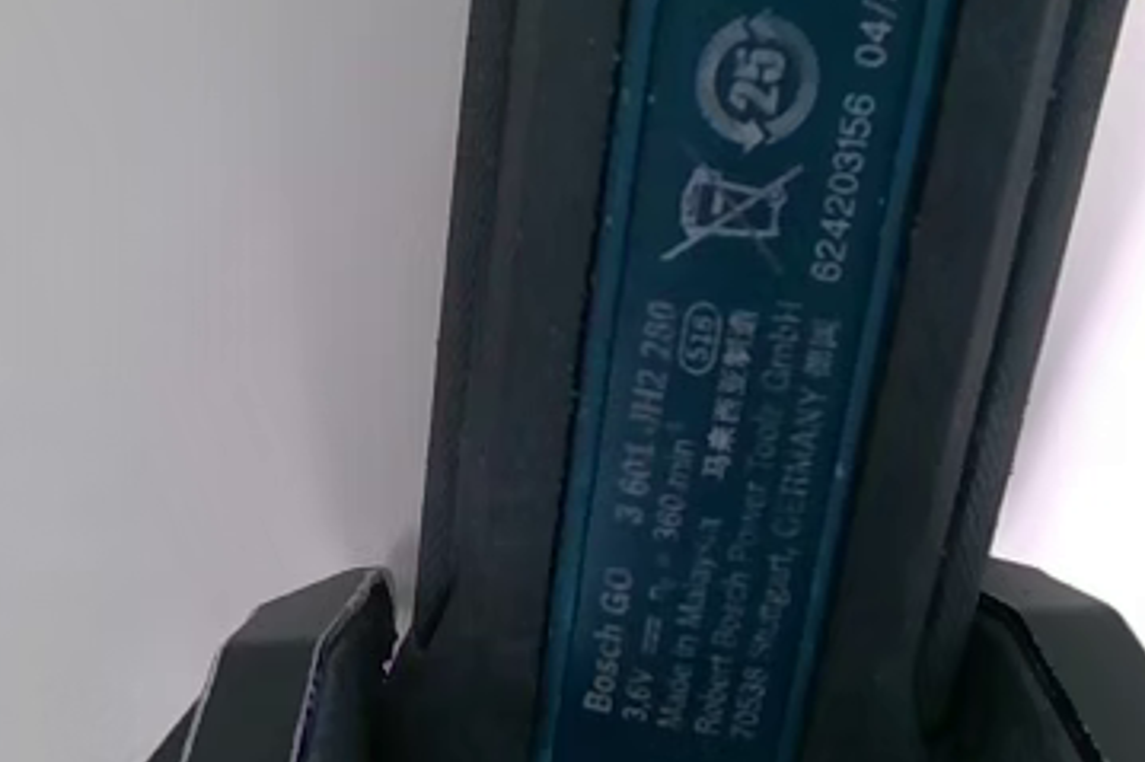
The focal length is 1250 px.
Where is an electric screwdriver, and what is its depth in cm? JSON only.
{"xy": [798, 7], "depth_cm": 6.2}
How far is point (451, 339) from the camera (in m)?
0.076
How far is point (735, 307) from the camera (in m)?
0.066
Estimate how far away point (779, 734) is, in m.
0.072
